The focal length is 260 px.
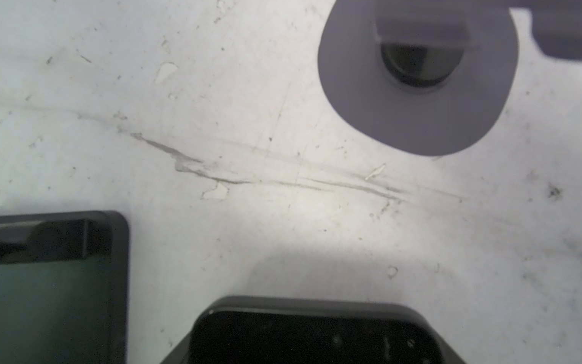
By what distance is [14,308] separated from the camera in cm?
10.2

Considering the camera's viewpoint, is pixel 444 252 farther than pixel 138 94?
No

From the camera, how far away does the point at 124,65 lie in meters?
0.120

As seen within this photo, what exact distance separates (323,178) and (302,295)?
0.145 ft

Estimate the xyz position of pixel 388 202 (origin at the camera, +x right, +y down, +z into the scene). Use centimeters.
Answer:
(4.0, 0.8, 10.1)

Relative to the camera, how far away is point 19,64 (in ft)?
0.407

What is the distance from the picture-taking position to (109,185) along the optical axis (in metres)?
0.112

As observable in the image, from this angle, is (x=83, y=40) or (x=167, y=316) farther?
(x=83, y=40)

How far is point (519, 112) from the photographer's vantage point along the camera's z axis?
0.101 meters

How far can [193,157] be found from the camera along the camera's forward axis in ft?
0.364

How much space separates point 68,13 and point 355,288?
170mm

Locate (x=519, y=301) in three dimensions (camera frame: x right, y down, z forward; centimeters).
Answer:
(8.8, 4.3, 9.1)

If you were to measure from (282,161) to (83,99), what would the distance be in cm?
9.1

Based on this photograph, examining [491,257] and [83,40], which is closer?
[491,257]

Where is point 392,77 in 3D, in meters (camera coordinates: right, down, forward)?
(0.044, -0.041, 0.107)

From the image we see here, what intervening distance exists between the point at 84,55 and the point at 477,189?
0.178m

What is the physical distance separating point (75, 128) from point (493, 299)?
18.3 cm

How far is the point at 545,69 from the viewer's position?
10.3 centimetres

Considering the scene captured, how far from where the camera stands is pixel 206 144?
11.1 cm

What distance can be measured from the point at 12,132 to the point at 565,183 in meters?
0.233

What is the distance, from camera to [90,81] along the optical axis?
0.120m
